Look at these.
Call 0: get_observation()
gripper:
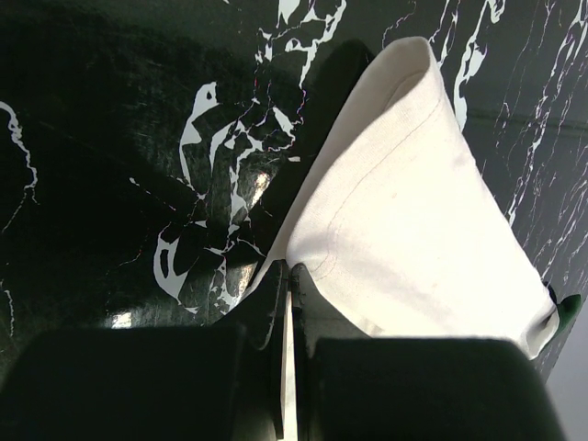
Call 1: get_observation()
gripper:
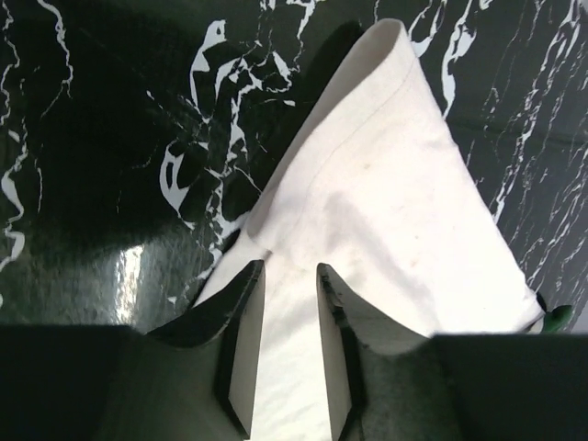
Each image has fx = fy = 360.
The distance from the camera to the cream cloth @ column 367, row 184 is 206 mm.
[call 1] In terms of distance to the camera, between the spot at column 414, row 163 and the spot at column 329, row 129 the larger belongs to the spot at column 414, row 163.
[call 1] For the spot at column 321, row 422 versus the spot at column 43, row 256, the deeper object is the spot at column 321, row 422.
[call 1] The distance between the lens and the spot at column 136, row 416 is 35 mm.
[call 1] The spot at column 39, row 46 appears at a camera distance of 111 mm.
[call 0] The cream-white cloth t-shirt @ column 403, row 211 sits 189 mm from the camera.
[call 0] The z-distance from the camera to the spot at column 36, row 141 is 94 mm.
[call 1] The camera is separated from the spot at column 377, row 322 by 85 mm.
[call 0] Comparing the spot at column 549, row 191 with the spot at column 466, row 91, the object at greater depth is the spot at column 549, row 191.
